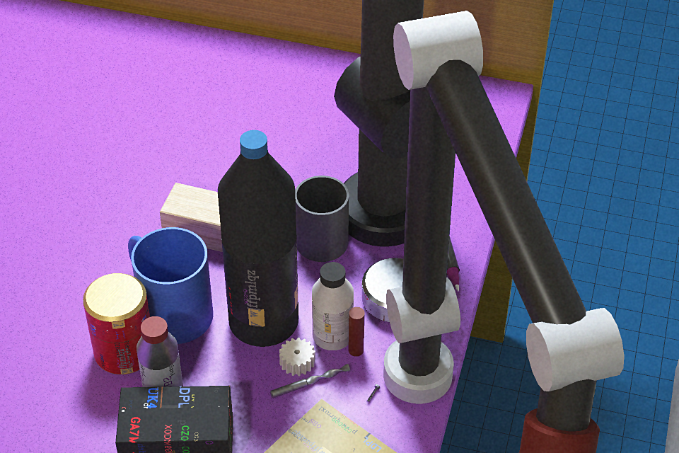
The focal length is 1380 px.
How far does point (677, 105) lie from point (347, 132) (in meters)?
1.190

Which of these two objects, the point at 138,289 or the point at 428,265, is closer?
the point at 428,265

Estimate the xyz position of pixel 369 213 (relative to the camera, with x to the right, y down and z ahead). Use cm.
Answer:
(3.9, -1.7, 181.4)

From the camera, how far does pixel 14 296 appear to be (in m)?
1.761

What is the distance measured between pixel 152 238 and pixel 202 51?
0.489 m

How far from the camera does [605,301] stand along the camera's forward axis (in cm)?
255.5

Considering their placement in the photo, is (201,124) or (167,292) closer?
(167,292)

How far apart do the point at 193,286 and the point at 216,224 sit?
0.150 m

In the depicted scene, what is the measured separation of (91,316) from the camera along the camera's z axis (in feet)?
5.266

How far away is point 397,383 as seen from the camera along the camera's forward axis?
1.633 meters

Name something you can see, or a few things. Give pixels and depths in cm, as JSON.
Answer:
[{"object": "mug", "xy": [173, 265], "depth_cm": 173.4}, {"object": "bottle", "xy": [158, 354], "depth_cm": 158.0}]

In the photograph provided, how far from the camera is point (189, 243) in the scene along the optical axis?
169.8 centimetres

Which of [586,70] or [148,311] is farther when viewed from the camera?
[586,70]

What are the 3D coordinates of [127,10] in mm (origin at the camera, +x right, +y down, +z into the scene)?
(-329, -335, 2147)

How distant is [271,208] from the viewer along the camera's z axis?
5.047 ft

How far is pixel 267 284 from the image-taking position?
1623 mm

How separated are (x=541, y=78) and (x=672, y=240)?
0.759m

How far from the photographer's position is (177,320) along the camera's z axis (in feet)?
5.505
